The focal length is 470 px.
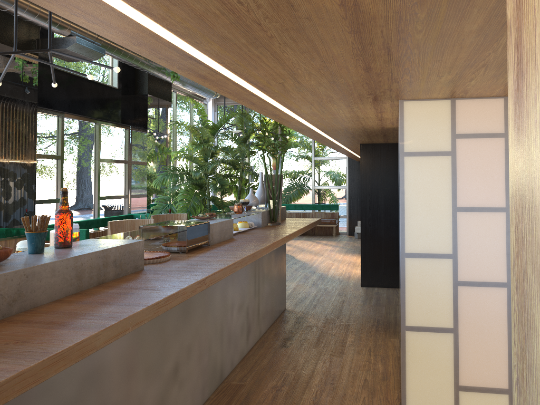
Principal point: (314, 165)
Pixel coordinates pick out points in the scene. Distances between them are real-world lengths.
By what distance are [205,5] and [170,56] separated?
2.09 ft

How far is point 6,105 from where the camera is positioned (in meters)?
6.07

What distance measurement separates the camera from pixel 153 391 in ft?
8.24

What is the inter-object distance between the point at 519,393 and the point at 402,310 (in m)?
2.32

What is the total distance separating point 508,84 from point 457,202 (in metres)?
2.26

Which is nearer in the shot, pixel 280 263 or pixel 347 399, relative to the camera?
pixel 347 399

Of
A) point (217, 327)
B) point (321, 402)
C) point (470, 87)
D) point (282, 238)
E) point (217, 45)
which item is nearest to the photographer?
point (217, 45)

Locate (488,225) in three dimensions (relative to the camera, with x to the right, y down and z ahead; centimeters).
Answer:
(109, 38, 293)

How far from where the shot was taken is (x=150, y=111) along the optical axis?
9.64 m

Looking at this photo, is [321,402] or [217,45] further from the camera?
[321,402]

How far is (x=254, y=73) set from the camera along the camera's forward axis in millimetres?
2268

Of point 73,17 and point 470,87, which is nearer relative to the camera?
point 73,17

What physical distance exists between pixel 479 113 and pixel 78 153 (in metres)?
7.26

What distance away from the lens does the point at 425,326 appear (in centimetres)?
298

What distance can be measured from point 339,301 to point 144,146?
5.68m

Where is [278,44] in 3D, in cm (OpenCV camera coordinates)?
(-14, -46, 179)

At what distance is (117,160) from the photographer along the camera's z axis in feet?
30.0

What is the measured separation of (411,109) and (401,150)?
0.89 feet

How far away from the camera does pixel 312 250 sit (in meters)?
10.1

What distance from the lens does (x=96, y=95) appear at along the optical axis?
8.36 meters

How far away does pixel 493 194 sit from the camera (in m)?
2.93

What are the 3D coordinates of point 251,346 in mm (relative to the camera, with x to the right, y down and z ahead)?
(-563, 1634, 4210)

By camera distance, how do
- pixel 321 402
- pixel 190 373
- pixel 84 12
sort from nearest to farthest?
pixel 84 12 < pixel 190 373 < pixel 321 402
